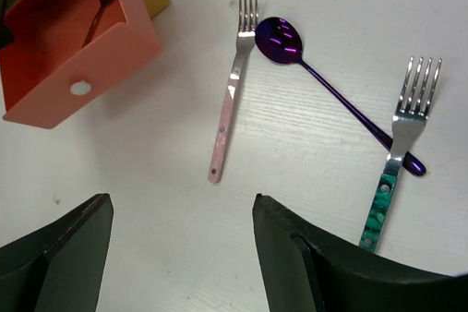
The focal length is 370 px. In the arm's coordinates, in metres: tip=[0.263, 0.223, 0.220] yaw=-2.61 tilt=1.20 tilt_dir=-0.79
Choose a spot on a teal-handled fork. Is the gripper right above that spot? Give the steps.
Teal-handled fork: pixel (412, 112)
Going straight down, the gripper lands at: (313, 229)
Error right in the picture ≈ 0.090 m
Error up in the picture ≈ 0.092 m
Picture right, in the arm's axes = (cos(yaw), sin(yaw)) = (cos(-2.61), sin(-2.61)) = (-0.862, -0.507)
Picture up, in the arm's axes = (-sin(yaw), cos(yaw)) = (0.507, -0.862)
Move = error right * picture right + error up * picture up = 0.090 * (-0.862, -0.507) + 0.092 * (0.507, -0.862) = (-0.031, -0.125) m
Goal = tip + move = (0.263, 0.223) + (-0.031, -0.125) = (0.232, 0.098) m
Distance to move = sqrt((-0.031)^2 + (-0.125)^2) = 0.129 m
Lined up (within 0.02 m)? 0.129 >= 0.02, so no
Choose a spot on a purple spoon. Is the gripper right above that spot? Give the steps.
Purple spoon: pixel (279, 42)
Going straight down, the gripper lands at: (313, 229)
Error right in the picture ≈ -0.010 m
Error up in the picture ≈ 0.182 m
Picture right, in the arm's axes = (cos(yaw), sin(yaw)) = (cos(-2.61), sin(-2.61)) = (-0.862, -0.507)
Picture up, in the arm's axes = (-sin(yaw), cos(yaw)) = (0.507, -0.862)
Move = error right * picture right + error up * picture up = -0.010 * (-0.862, -0.507) + 0.182 * (0.507, -0.862) = (0.101, -0.152) m
Goal = tip + move = (0.263, 0.223) + (0.101, -0.152) = (0.364, 0.071) m
Distance to move = sqrt(0.101^2 + (-0.152)^2) = 0.182 m
Lined up (within 0.02 m)? 0.182 >= 0.02, so no
